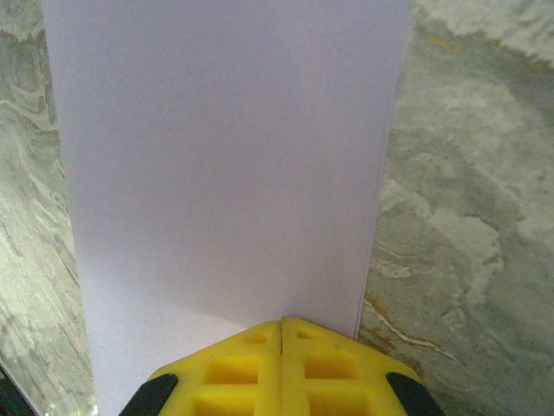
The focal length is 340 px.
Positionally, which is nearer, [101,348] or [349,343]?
[349,343]

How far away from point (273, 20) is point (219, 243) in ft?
0.203

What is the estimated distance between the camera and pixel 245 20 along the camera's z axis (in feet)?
0.259

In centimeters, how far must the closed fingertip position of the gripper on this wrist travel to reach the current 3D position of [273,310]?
0.7

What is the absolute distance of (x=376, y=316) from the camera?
0.254 ft

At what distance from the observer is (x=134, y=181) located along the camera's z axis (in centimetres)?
12.5

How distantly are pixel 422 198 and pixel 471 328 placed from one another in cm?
2.7

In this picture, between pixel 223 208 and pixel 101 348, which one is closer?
pixel 223 208

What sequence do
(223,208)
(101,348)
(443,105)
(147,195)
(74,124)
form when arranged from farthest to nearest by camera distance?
1. (101,348)
2. (74,124)
3. (147,195)
4. (223,208)
5. (443,105)

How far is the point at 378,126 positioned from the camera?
68 mm

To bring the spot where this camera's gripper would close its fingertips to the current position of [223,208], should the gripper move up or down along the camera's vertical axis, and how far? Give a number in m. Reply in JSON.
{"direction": "up", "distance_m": 0.035}

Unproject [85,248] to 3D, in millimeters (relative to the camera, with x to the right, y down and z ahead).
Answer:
(-96, 20, 167)

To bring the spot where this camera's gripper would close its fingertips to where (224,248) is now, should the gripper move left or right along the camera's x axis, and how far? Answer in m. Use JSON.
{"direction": "left", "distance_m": 0.017}

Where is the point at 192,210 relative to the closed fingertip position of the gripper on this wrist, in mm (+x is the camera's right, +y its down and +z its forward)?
(-28, -35, 14)

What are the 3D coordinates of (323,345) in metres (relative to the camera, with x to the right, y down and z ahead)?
(0.010, 0.030, 0.075)

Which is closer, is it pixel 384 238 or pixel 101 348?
pixel 384 238

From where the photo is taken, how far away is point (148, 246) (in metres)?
0.129

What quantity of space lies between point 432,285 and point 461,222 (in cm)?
1.5

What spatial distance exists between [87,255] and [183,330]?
0.248 feet

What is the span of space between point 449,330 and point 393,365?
1.4 centimetres

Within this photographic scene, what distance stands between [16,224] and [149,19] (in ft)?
0.669

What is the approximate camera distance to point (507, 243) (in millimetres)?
59

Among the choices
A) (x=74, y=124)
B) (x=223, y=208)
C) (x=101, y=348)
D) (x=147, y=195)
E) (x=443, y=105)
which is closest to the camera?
(x=443, y=105)

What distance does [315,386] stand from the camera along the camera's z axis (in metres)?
0.059

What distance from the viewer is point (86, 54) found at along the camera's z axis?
0.416 feet

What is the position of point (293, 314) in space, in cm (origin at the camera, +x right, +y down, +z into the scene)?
(0.4, 2.9, 9.2)

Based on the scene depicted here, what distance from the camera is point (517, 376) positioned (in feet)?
0.204
